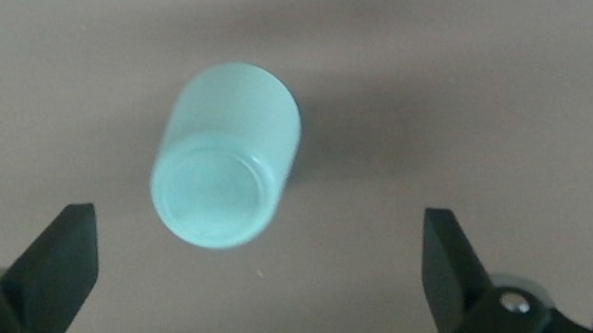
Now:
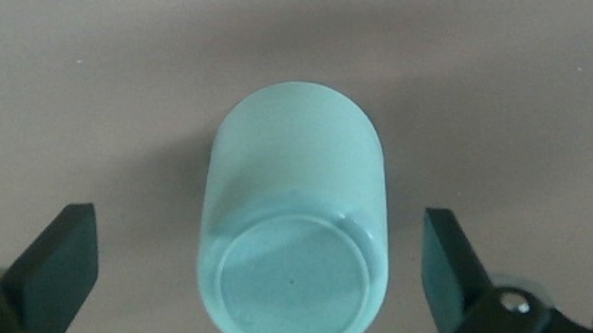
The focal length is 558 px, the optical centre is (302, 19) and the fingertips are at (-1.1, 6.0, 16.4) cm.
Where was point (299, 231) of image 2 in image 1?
[222, 162]
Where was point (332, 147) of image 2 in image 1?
[256, 112]
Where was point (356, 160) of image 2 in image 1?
[273, 123]
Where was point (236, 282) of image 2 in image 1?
[175, 189]
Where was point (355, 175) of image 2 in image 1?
[268, 133]
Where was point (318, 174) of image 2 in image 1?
[242, 128]
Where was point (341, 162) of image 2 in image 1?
[260, 123]
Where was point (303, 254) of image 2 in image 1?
[223, 177]
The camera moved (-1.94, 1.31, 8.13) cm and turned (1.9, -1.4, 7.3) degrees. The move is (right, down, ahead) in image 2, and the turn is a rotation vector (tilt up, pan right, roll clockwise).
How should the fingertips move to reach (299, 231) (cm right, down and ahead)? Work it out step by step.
Match in image 1: (222, 162)
Lens distortion: small
Corrected for the turn = (222, 162) rotated by (-1.9, 1.4, -7.3) degrees = (255, 190)
Disparity in x = 255 - 299 = -44 px
Pixels from centre = 255 - 302 = -47 px
Depth = (focal length * move right - pixels from centre * move ahead) / disparity = (558 * (-1.94) - (-47) * 8.13) / (-44) = (-1082.52 - (-382.11)) / (-44) = -700.41 / (-44) = 15.9 cm
Right of the camera = (x - centre x) * depth / focal length = (299 - 302) * 15.9 / 558 = -0.1 cm
Down from the camera = (y - centre y) * depth / focal length = (231 - 19) * 15.9 / 558 = 6.0 cm
Offset = (right, down, depth) - fingertips = (-0.1, 6.0, 15.9) - (-1.1, 6.0, 16.4) = (1.0, 0.0, -0.5) cm
If I closed now, would that point be between the fingertips? yes
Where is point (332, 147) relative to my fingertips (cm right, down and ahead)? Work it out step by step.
Match in image 1: (256, 112)
Lens distortion: small
Corrected for the turn = (256, 112) rotated by (-1.9, 1.4, -7.3) degrees = (283, 135)
Disparity in x = 283 - 332 = -49 px
Pixels from centre = 283 - 302 = -19 px
Depth = (focal length * move right - pixels from centre * move ahead) / disparity = (558 * (-1.94) - (-19) * 8.13) / (-49) = (-1082.52 - (-154.47)) / (-49) = -928.05 / (-49) = 18.9 cm
Right of the camera = (x - centre x) * depth / focal length = (332 - 302) * 18.9 / 558 = 1.0 cm
Down from the camera = (y - centre y) * depth / focal length = (147 - 19) * 18.9 / 558 = 4.3 cm
Offset = (right, down, depth) - fingertips = (1.0, 4.3, 18.9) - (-1.1, 6.0, 16.4) = (2.1, -1.7, 2.5) cm
If I closed now, would that point be between the fingertips? no
